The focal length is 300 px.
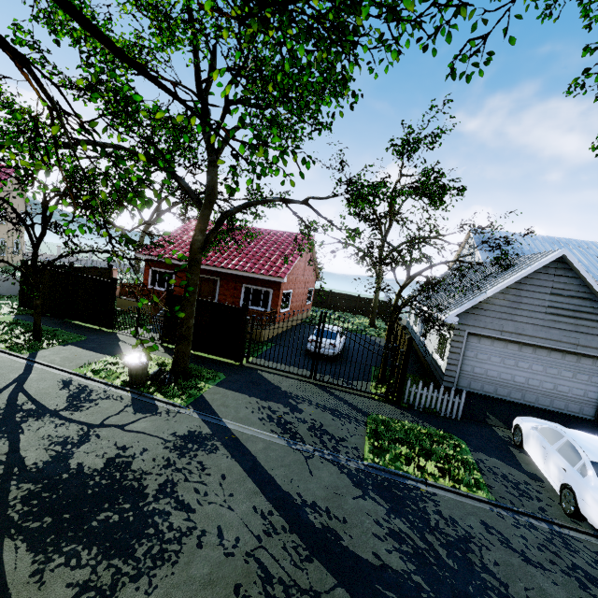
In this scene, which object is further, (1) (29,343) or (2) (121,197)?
(2) (121,197)

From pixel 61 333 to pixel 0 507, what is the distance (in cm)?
1046

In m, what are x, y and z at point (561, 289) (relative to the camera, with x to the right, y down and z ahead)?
(10.00, -0.37, 11.41)

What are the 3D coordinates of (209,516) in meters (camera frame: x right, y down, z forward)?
(-1.61, 3.91, 5.39)

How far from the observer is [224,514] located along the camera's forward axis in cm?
548

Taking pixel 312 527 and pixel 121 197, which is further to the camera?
pixel 121 197

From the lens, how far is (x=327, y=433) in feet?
28.7

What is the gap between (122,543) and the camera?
4656mm

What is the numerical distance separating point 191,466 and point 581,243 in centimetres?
2798

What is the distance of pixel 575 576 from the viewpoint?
5352 millimetres

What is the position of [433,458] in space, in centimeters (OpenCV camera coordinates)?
(366, 435, 816)

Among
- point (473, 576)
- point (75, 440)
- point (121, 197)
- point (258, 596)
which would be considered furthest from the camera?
point (121, 197)

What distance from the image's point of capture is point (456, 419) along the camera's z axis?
1095cm

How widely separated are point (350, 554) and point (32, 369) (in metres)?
11.0

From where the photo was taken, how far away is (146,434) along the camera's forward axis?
7.44m

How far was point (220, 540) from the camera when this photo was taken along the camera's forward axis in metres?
4.96

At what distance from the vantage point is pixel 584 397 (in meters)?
11.5

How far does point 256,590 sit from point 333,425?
5158mm

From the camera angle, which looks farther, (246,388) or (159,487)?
(246,388)

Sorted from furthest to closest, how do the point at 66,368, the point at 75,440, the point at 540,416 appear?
the point at 540,416 → the point at 66,368 → the point at 75,440

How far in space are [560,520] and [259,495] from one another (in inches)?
265

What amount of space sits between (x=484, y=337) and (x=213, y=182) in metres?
12.2

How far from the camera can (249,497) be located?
19.6 ft
